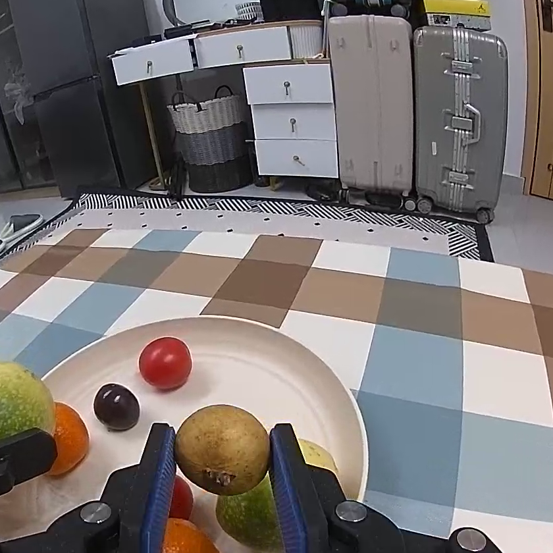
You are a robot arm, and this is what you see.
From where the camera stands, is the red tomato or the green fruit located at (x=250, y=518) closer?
the green fruit
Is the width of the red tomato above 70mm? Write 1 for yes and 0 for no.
0
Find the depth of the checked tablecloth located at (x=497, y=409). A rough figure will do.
about 218mm
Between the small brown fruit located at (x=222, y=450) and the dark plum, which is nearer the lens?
the small brown fruit
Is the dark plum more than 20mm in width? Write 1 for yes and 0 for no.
1
